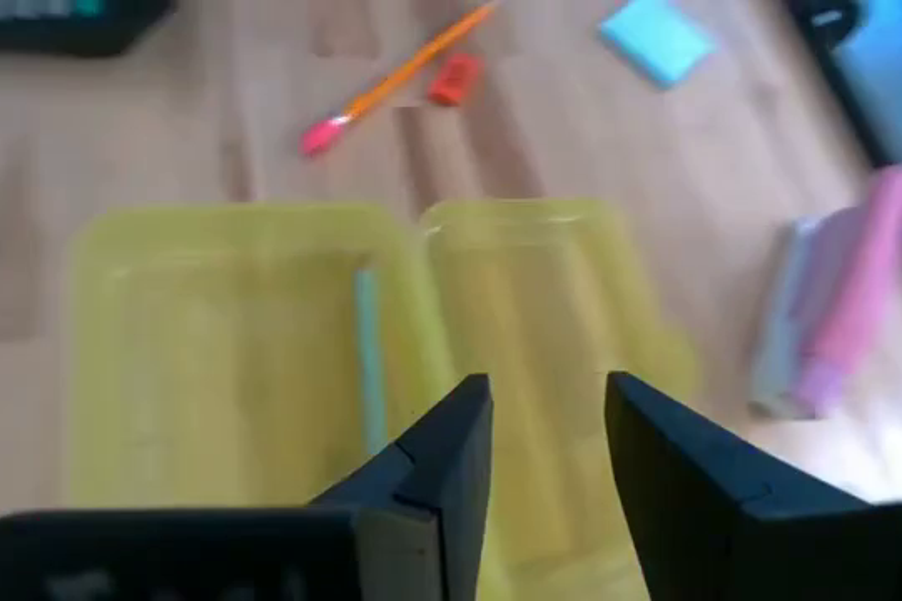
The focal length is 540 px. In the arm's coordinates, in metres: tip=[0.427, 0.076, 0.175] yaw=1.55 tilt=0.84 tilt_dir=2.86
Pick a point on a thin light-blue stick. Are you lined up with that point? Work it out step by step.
Thin light-blue stick: at (364, 361)
Spot straight below the gripper: (424, 491)
Gap right in the picture ~ -0.036 m
Gap up in the picture ~ 0.062 m
Picture right, in the arm's axes = (cos(yaw), sin(yaw)) = (cos(1.55), sin(1.55)) = (0.021, 1.000)
Picture up, in the arm's axes = (-sin(yaw), cos(yaw)) = (-1.000, 0.021)
Move = gap right * picture right + gap up * picture up = -0.036 * (0.021, 1.000) + 0.062 * (-1.000, 0.021) = (-0.063, -0.035) m
Goal = tip + move = (0.427, 0.076) + (-0.063, -0.035) = (0.364, 0.041) m
Distance to move = sqrt((-0.063)**2 + (-0.035)**2) = 0.072 m
Lined up (within 0.02 m)? 0.072 >= 0.02, so no
